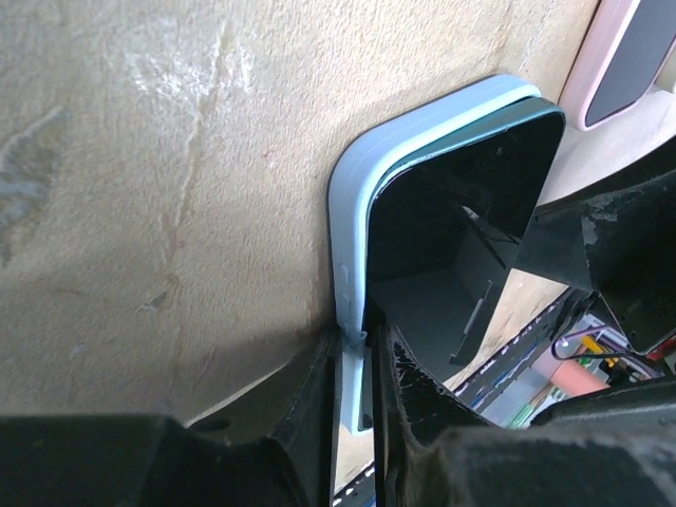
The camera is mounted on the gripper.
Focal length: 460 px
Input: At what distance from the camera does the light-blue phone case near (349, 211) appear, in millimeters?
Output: I'd say 106 millimeters.
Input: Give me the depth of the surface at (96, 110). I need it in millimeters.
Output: 67 millimeters from the camera.
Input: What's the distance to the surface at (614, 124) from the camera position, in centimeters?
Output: 23.6 centimeters, roughly.
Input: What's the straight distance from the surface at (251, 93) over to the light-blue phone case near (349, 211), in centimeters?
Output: Somewhere around 3.5 centimeters.
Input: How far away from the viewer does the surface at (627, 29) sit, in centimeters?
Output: Close to 14.5 centimeters.
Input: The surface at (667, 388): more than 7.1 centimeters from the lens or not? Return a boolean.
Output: True
